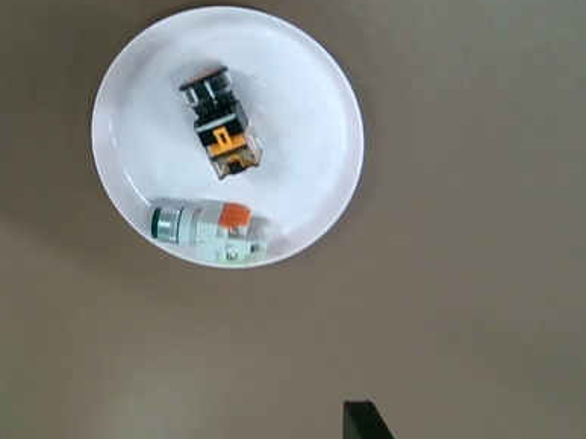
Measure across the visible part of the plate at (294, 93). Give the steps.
Actual size ~ 18.4 cm
Opposite edges: (93, 136), (364, 136)
Size in the image = 364 - 93 = 271 px
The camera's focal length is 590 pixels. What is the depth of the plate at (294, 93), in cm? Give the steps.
Depth = focal length * actual size / size in the image = 590 * 18.4 / 271 = 40.1 cm
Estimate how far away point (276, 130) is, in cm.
39.8
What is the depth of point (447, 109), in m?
0.378
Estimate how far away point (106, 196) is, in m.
0.444
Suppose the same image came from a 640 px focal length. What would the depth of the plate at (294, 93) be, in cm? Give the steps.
Depth = focal length * actual size / size in the image = 640 * 18.4 / 271 = 43.5 cm
